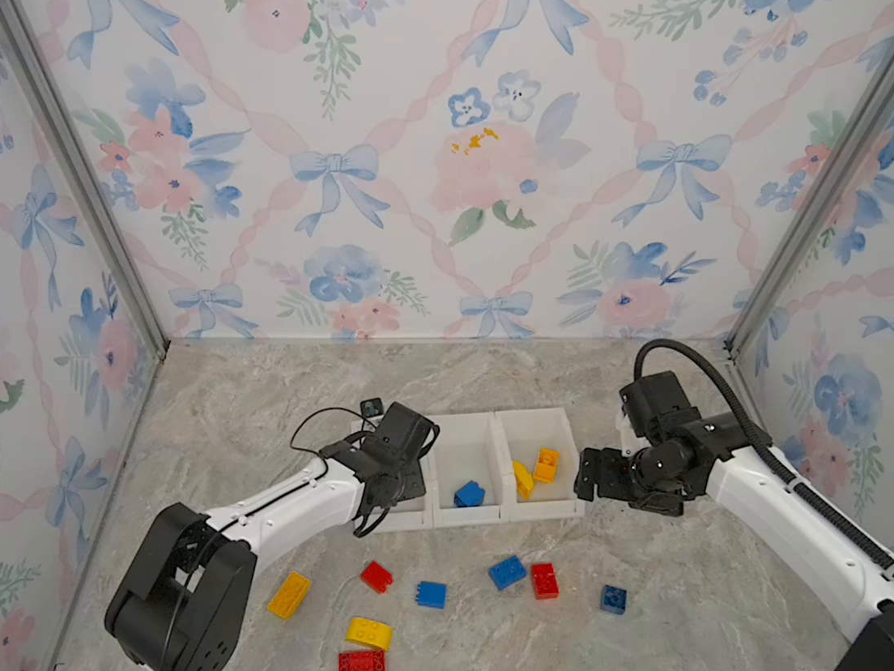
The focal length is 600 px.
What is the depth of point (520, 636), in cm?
86.5
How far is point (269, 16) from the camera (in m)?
0.822
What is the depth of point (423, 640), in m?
0.861
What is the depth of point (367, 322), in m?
1.232
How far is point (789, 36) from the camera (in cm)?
83.4
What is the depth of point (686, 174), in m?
0.991
